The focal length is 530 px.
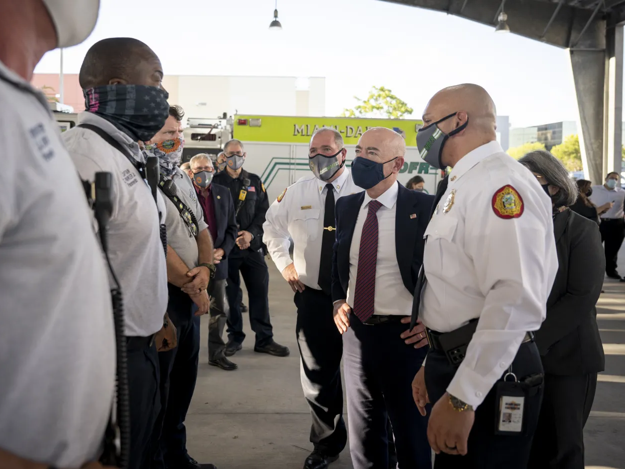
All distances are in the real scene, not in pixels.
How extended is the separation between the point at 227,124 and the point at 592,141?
10247mm

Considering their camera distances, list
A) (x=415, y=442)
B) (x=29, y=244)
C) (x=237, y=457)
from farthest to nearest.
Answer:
(x=237, y=457) → (x=415, y=442) → (x=29, y=244)

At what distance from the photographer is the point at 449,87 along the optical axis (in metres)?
2.05

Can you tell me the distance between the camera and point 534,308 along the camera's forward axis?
1.68 m

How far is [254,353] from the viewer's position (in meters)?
5.68

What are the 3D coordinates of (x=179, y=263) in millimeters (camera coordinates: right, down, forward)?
(-670, 146, 2655)

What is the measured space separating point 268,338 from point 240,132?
6.98 metres

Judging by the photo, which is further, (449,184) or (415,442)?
(415,442)

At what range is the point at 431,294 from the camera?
199cm

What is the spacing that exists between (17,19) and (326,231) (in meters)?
2.80

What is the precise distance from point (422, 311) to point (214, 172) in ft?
15.1

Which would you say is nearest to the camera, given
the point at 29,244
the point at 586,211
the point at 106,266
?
the point at 29,244

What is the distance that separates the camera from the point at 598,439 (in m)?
3.69

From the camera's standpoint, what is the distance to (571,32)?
1483 centimetres

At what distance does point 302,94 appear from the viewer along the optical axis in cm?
2966

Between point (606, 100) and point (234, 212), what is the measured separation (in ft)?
43.8

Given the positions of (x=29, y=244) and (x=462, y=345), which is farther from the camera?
(x=462, y=345)

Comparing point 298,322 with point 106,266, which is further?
point 298,322

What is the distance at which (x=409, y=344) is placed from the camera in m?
2.68

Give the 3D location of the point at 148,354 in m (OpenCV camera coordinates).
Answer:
(-0.60, 0.44, 1.92)

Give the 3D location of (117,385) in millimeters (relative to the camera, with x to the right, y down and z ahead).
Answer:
(-423, 328, 1142)

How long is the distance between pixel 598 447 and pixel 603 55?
47.2 ft

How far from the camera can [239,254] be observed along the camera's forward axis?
5851mm
